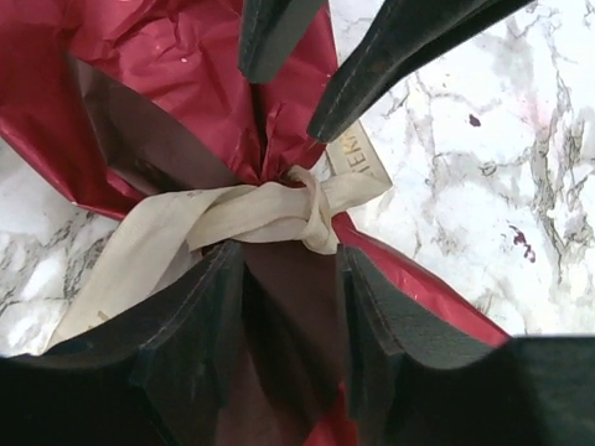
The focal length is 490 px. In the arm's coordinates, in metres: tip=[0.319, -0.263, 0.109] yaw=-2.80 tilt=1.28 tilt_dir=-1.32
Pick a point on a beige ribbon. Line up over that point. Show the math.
Beige ribbon: pixel (153, 247)
Where the gripper would land: (264, 282)
Error right in the image ≈ -0.042 m
Error up in the image ≈ 0.012 m
Image right, in the arm's axes = (cos(yaw), sin(yaw)) = (cos(-2.80), sin(-2.80)) = (-0.942, -0.335)
Image up, in the arm's axes = (-sin(yaw), cos(yaw)) = (0.335, -0.942)
Move = error right * image right + error up * image up = -0.042 * (-0.942, -0.335) + 0.012 * (0.335, -0.942) = (0.044, 0.003) m
New position = tip + move = (0.319, -0.263) + (0.044, 0.003) = (0.363, -0.260) m
Length of the move = sqrt(0.044^2 + 0.003^2) = 0.044 m
Already lined up (within 0.02 m)? 0.044 >= 0.02, so no
